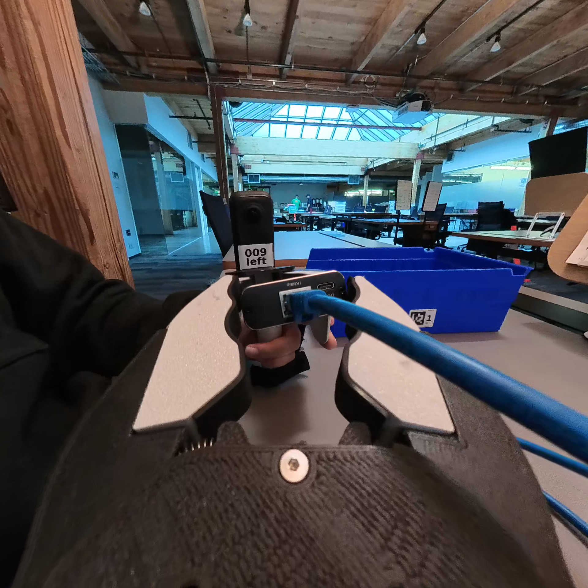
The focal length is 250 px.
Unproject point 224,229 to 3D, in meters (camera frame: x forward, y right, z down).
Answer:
(1.370, -0.385, -0.360)

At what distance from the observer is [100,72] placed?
12.740ft

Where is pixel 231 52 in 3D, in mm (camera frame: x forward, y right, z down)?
(4166, -1063, -4083)

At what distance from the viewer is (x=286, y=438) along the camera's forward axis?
0.203 meters

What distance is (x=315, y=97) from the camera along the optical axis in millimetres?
4725

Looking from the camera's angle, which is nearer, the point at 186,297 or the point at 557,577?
the point at 557,577

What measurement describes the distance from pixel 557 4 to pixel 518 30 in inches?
19.43

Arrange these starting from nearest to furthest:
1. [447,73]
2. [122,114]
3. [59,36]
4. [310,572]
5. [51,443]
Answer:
[310,572], [51,443], [59,36], [122,114], [447,73]

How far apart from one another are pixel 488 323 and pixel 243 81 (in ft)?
18.812

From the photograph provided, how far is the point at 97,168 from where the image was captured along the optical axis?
69.9 cm

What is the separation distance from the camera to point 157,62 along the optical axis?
413.6 centimetres

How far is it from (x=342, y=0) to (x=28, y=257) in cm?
481.3

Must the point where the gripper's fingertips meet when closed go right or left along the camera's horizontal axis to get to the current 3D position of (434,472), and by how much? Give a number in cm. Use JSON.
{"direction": "right", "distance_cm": 2.8}

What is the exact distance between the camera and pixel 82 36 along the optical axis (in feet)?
11.302

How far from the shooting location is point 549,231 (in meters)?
1.768

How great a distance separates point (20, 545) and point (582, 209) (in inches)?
27.17

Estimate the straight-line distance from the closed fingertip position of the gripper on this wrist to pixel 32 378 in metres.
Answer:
0.239

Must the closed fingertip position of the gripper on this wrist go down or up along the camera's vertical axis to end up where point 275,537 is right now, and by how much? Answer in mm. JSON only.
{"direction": "down", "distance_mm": 49}

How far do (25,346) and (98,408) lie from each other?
9.15 inches

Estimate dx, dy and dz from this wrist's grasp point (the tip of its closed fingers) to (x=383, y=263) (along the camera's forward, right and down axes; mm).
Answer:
(387, 192, -57)

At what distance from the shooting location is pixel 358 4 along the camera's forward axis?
323.6cm

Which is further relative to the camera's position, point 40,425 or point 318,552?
point 40,425

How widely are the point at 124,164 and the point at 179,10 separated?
2619 mm

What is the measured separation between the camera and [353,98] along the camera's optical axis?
4836 mm

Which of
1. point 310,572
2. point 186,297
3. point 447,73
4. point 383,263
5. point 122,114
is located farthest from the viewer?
point 447,73

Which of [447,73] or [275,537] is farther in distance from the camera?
[447,73]

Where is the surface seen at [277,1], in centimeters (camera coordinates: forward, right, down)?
(318.7, -21.2, -377.6)
